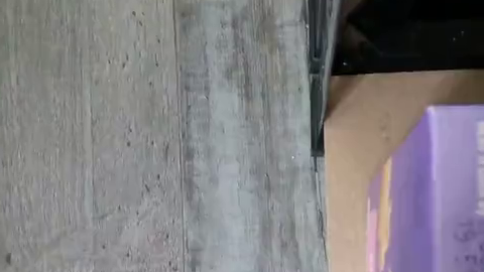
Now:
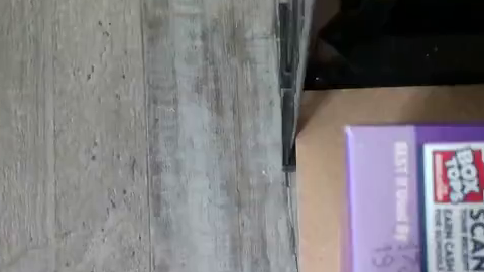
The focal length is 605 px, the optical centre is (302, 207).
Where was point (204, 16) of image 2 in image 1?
[234, 4]
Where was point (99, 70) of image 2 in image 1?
[133, 58]
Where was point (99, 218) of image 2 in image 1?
[134, 202]
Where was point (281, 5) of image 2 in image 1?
out of view
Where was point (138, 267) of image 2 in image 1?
[172, 249]
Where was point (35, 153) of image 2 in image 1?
[73, 139]
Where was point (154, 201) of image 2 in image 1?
[187, 186]
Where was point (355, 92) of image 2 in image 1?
[382, 77]
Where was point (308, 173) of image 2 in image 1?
[336, 158]
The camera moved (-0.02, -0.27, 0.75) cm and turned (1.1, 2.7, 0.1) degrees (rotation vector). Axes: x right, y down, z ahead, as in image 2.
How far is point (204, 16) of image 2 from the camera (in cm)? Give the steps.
In image 1: (234, 4)
Lens distortion: small
With the camera's turn undone = (234, 4) rotated by (-1.1, -2.7, -0.1) degrees = (205, 16)
Parallax in x = 205 - 204 = 1 px, too small to triangulate
Estimated depth ≈ 39.4 cm
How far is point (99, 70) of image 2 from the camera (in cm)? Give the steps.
In image 1: (133, 58)
Lens distortion: small
With the camera's turn undone = (133, 58) rotated by (-1.1, -2.7, -0.1) degrees = (102, 69)
Parallax in x = 102 - 99 = 3 px, too small to triangulate
Estimated depth ≈ 38.6 cm
